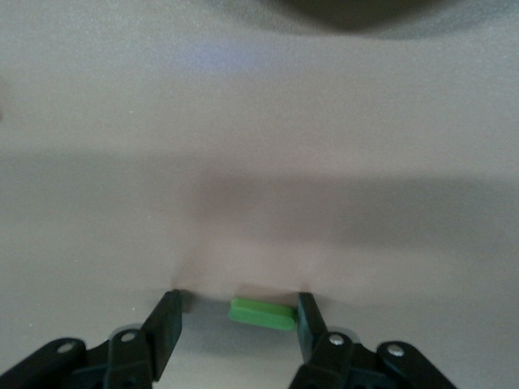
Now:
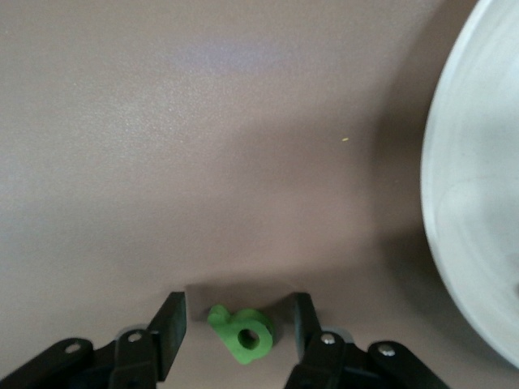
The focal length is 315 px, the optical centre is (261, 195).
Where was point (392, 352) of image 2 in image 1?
on the gripper
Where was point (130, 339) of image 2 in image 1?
on the gripper
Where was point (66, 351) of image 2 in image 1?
on the gripper
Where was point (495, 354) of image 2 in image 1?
out of view
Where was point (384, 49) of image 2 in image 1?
out of view
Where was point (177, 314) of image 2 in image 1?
on the gripper
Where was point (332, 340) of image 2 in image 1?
on the gripper
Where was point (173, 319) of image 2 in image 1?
on the gripper
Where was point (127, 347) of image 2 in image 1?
on the gripper
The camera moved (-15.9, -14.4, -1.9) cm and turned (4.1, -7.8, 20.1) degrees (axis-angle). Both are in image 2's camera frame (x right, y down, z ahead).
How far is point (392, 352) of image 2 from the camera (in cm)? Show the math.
Same point in image 1: it moves with the camera, so can't triangulate
Depth ≈ 10.3 cm
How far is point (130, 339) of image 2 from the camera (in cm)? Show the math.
Same point in image 1: it moves with the camera, so can't triangulate
Depth ≈ 11.3 cm
